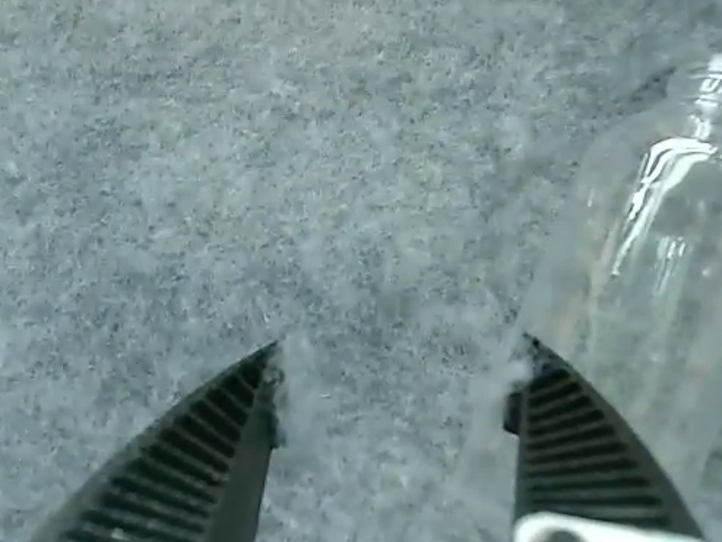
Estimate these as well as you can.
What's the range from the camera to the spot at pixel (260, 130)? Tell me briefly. 19.1 cm.
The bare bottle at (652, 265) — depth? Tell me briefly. The bare bottle at (652, 265) sits about 15.0 cm away.
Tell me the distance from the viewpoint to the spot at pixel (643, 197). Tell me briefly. Roughly 15.6 cm.
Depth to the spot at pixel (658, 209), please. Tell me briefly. That's 15.4 cm.
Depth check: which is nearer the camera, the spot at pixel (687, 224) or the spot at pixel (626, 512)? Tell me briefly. The spot at pixel (626, 512) is closer to the camera.
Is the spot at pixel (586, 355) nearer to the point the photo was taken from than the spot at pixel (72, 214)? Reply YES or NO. YES.
